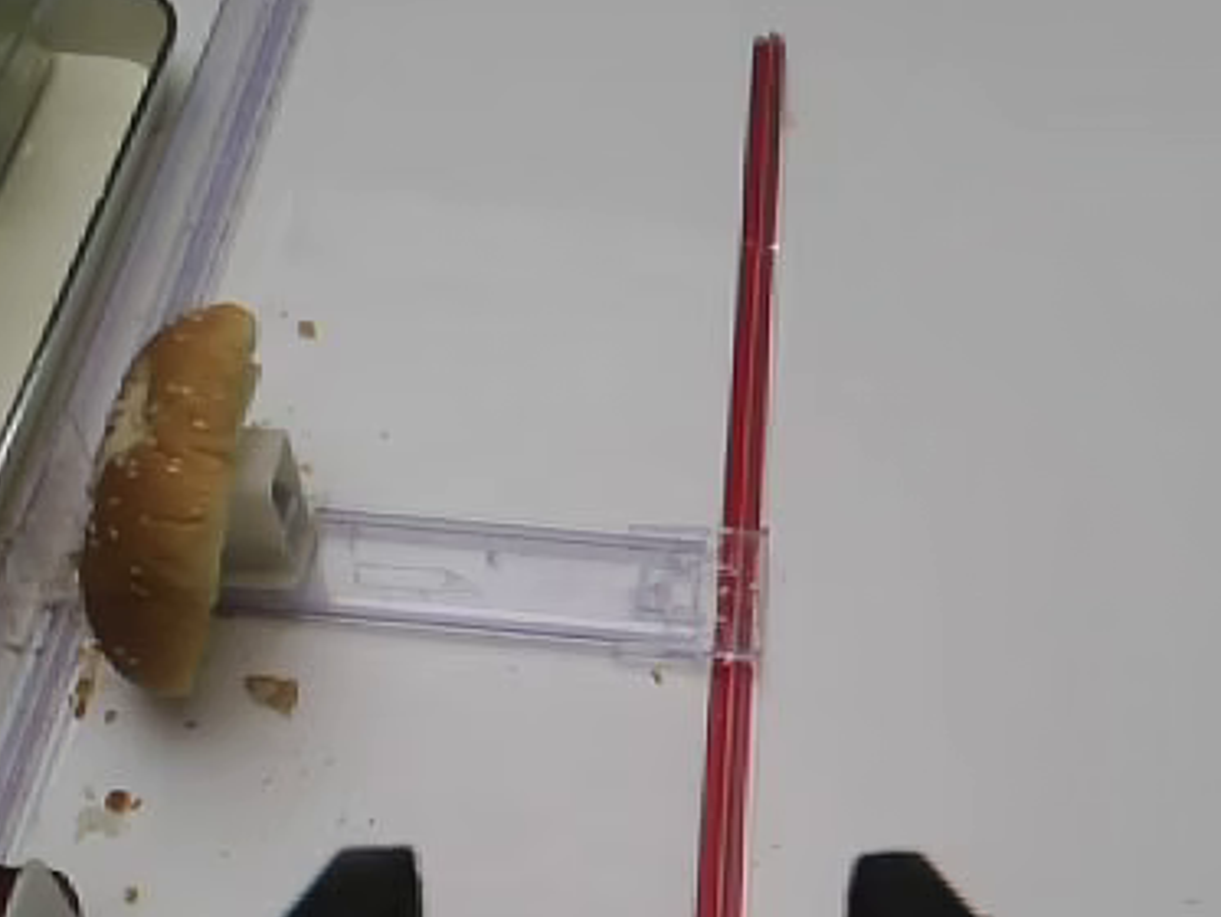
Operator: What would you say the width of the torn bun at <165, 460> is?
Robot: About 2.8cm.
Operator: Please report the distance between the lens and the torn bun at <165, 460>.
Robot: About 33.2cm.
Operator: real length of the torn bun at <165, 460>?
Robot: About 8.2cm.
